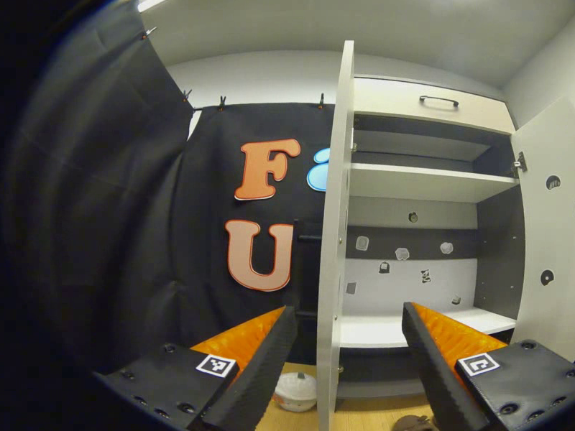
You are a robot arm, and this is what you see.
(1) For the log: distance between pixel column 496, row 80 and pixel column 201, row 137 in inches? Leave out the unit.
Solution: 122.2
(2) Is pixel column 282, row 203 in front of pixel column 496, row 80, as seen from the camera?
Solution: Yes
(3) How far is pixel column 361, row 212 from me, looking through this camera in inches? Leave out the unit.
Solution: 29.9
